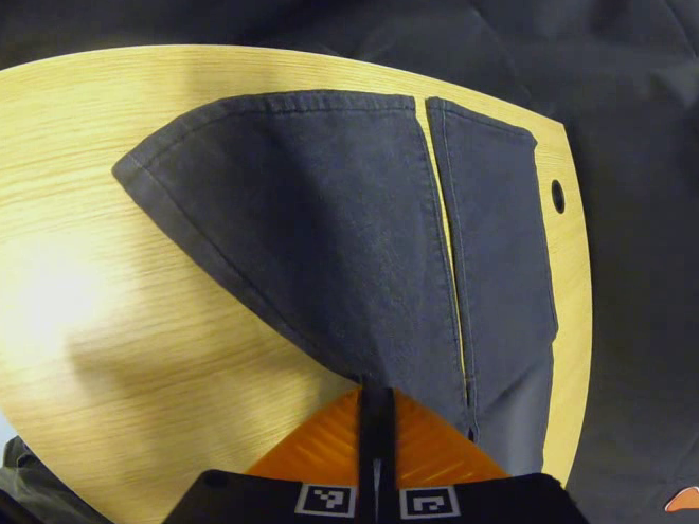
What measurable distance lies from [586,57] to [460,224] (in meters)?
0.547

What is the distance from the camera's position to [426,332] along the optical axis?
0.243 meters

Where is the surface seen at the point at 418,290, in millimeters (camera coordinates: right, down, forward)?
(50, 24, 241)

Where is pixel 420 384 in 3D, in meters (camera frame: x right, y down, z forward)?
(0.053, 0.106, 0.238)

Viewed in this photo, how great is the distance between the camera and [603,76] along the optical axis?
40.9 cm

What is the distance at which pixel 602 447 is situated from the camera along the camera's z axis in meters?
0.551

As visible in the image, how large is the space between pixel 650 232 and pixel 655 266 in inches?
2.91

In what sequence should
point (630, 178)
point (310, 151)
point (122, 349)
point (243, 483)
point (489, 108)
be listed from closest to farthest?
1. point (243, 483)
2. point (122, 349)
3. point (310, 151)
4. point (489, 108)
5. point (630, 178)

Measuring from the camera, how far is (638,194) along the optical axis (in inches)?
17.62

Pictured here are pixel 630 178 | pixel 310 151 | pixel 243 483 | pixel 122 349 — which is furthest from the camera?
pixel 630 178

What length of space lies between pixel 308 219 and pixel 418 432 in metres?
0.137

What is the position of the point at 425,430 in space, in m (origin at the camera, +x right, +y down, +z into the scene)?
(0.025, 0.068, 0.105)

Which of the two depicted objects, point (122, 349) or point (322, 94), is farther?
point (322, 94)

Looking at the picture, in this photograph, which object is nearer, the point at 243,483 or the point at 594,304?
the point at 243,483

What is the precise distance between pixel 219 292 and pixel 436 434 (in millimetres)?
124

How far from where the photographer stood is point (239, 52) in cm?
16.7

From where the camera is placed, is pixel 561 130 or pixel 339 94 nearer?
pixel 339 94

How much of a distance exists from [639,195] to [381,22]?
2.275ft

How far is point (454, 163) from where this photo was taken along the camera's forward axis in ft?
0.922

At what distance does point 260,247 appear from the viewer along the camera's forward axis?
172mm

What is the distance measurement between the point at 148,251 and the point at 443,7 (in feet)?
2.473

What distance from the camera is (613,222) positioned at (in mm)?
506

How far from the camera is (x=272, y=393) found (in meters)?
0.175
